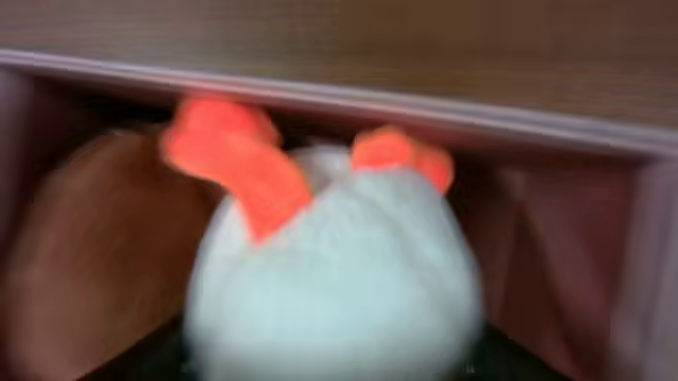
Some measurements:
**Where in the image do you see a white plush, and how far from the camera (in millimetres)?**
x=334, y=276, 77 mm

